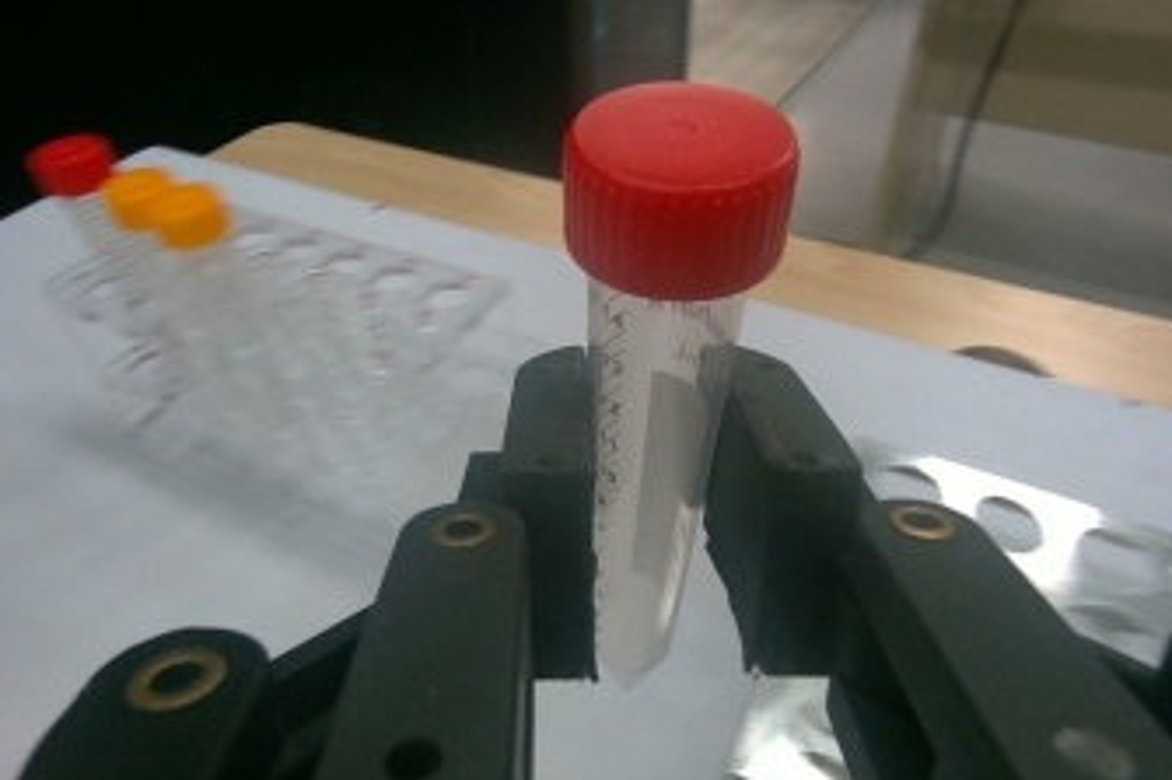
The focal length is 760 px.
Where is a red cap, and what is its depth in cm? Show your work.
Pixel: (680, 148)
Edges: (565, 190), (792, 190)
Size in the image = 792 - 565 = 227 px
Actual size ≈ 1.9 cm
Depth = focal length · actual size / size in the image = 760 · 1.9 / 227 = 6.4 cm
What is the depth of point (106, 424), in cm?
32.8
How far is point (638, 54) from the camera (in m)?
1.687
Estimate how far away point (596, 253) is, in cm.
6.6
